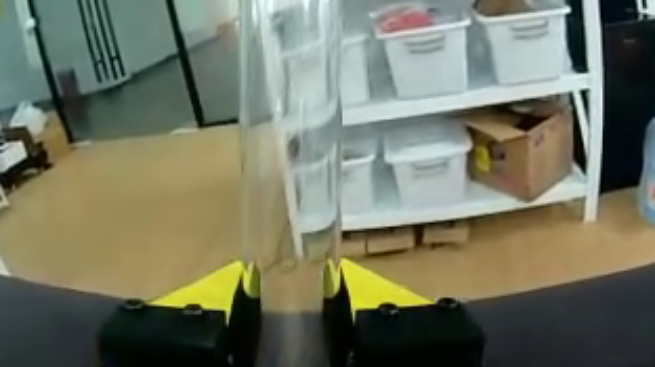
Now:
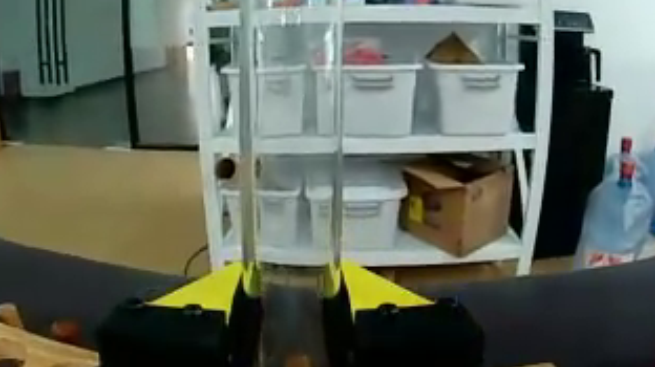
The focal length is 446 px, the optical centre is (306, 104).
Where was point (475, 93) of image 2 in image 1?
[525, 41]
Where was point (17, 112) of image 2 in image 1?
[80, 110]
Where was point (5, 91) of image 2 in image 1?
[64, 93]
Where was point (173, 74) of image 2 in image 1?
[225, 49]
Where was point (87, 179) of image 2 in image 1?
[160, 166]
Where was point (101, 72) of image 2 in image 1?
[156, 56]
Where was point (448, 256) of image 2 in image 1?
[517, 202]
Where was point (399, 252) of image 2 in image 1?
[471, 203]
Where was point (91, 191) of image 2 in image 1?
[166, 178]
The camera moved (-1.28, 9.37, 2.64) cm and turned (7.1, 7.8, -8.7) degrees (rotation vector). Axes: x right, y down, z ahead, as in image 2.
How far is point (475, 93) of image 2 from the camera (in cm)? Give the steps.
Same point in image 1: (525, 41)
Lens distortion: too large to triangulate
Depth by eye ~ 130.8 cm
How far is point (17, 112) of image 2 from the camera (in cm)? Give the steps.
Same point in image 1: (80, 110)
Lens distortion: too large to triangulate
Depth by eye ~ 343.9 cm
